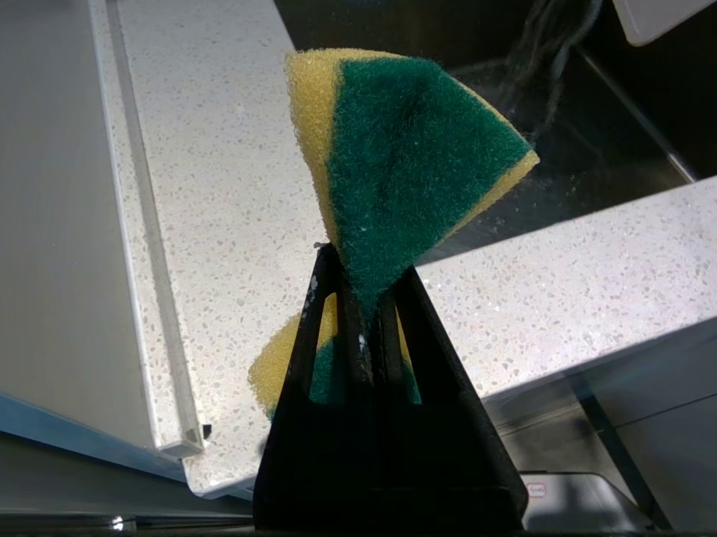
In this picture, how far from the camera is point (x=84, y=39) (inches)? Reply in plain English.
The depth of point (x=84, y=39) is 15 inches.
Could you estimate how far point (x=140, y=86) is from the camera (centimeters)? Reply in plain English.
Point (x=140, y=86) has a depth from the camera of 43 centimeters.
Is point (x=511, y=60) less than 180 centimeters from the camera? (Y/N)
Y
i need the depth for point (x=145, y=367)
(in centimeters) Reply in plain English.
From the lens, point (x=145, y=367) is about 26 centimeters away.
